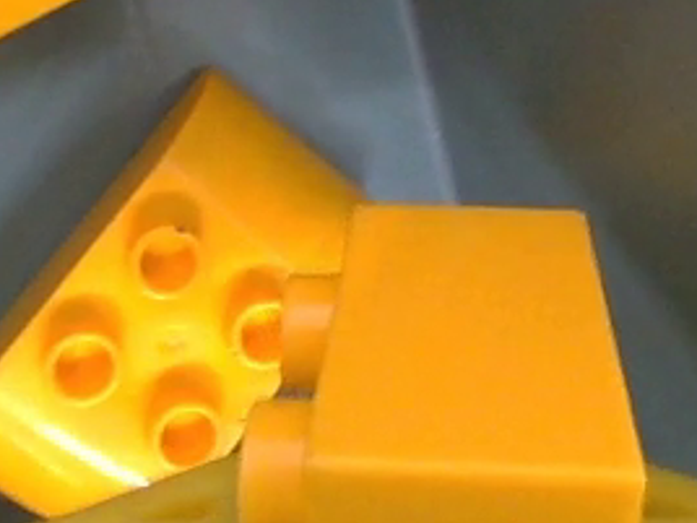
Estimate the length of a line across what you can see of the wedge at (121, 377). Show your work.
Physical size: about 5.9 cm
Edge pixels: (19, 503), (309, 148)
Size in the image = sqrt((309 - 19)^2 + (503 - 148)^2) = 458 px
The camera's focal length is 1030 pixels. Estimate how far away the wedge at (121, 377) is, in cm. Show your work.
Distance from the camera = focal length * physical size / size in the image = 1030 * 5.9 / 458 = 13.3 cm
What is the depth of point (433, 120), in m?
0.159
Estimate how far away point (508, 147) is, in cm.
13.7
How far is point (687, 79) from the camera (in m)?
0.096
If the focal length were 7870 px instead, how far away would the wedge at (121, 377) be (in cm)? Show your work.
Distance from the camera = focal length * physical size / size in the image = 7870 * 5.9 / 458 = 101.4 cm
